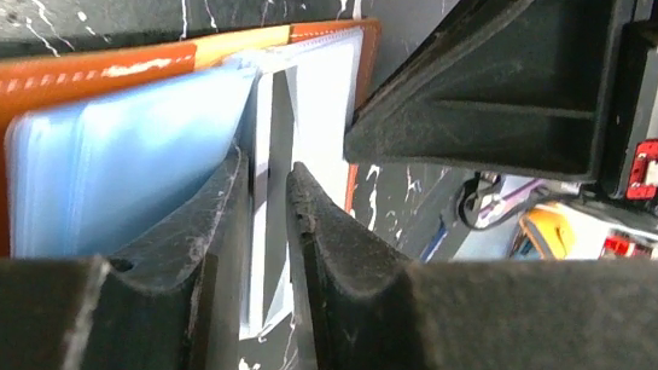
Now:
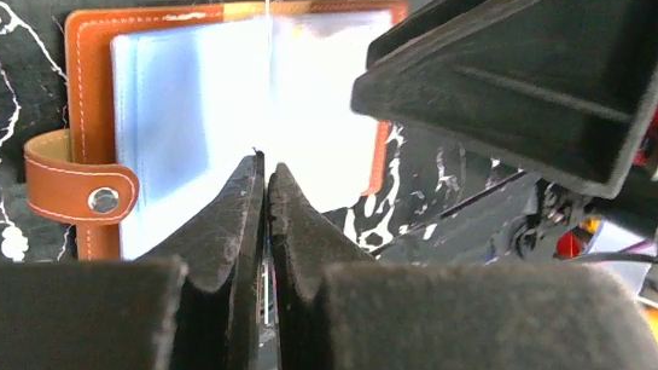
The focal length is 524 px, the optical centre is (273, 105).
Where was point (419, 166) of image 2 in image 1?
[391, 185]
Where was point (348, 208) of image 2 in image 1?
hidden
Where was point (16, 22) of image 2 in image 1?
out of view
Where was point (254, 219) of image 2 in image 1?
on the gripper
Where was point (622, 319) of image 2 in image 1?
on the gripper
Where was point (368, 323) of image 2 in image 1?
on the gripper
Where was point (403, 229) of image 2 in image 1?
hidden
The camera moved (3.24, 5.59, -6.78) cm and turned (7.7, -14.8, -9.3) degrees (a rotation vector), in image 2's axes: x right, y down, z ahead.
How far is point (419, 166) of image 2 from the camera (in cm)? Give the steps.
Match in image 1: (391, 185)
Lens distortion: small
With the camera's turn undone = (391, 185) rotated by (-7.7, 14.8, 9.3) degrees = (529, 304)
Parallax in y = 304 − 166 = 138 px
Pixels from centre = 304 − 105 = 199 px
Depth = (focal length × move down − pixels from centre × move ahead) ÷ parallax = (524 × 5.59 − 199 × (-6.78)) ÷ 138 = (2929.16 − (-1349.22)) ÷ 138 = 4278.38 ÷ 138 = 31.0 cm
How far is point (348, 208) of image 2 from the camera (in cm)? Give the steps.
Match in image 1: hidden, so can't triangulate
Depth ≈ 28.6 cm
